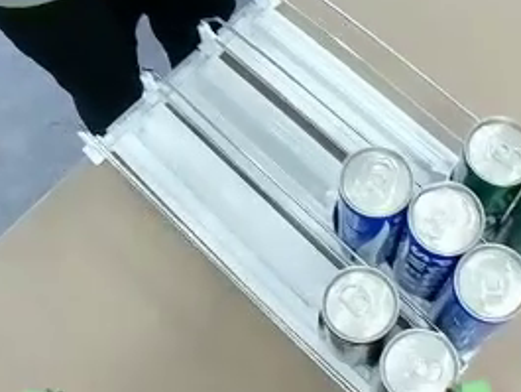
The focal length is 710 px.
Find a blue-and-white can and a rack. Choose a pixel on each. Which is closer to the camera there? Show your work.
Blue-and-white can: pixel (445, 213), depth ~ 45.8 cm
Rack: pixel (236, 144), depth ~ 64.0 cm
Compare the depths: 45.8 < 64.0
Closer to the camera: blue-and-white can
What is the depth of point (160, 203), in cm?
62.8
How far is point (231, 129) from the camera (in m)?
0.646
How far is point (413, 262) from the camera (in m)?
0.495
